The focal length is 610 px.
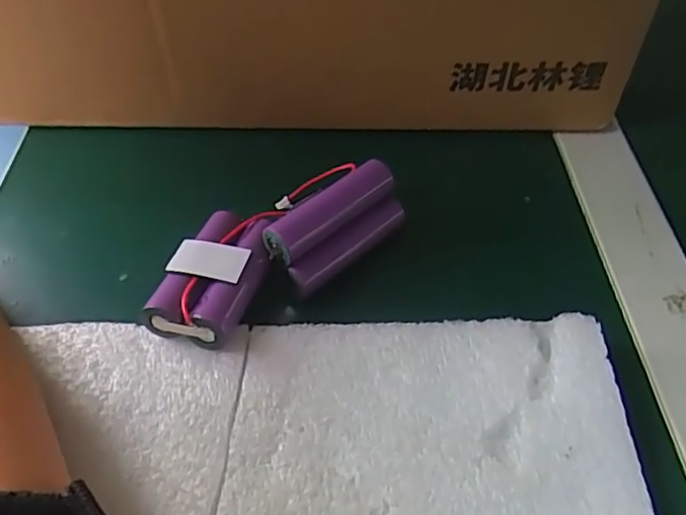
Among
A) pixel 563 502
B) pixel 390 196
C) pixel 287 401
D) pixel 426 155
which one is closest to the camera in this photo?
pixel 563 502

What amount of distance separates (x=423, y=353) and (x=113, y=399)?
11.8cm

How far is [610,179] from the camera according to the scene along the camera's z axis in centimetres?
32.6

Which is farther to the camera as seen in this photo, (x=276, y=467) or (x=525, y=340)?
(x=525, y=340)

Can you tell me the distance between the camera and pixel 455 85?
1.045 ft

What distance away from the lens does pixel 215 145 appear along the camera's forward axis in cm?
34.3

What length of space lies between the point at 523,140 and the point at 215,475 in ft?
0.811

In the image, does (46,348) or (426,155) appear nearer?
(46,348)

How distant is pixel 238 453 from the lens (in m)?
0.213

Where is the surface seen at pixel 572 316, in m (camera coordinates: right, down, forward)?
(0.092, 0.024, 0.244)

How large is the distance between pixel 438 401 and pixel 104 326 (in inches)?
5.40

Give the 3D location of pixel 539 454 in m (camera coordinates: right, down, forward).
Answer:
(0.069, 0.069, 0.213)

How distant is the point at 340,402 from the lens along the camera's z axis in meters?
0.227

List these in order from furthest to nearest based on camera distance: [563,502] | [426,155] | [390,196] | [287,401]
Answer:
1. [426,155]
2. [390,196]
3. [287,401]
4. [563,502]

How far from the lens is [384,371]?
0.771 ft

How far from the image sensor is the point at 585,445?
8.44 inches

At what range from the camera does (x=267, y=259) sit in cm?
26.5

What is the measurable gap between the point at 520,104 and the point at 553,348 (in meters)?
0.152

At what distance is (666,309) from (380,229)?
0.134 metres

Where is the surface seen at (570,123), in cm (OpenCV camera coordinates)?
(12.9, -7.6, 34.3)

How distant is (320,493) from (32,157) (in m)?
0.244

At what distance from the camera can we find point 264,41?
411 mm

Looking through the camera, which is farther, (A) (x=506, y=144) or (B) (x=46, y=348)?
(A) (x=506, y=144)
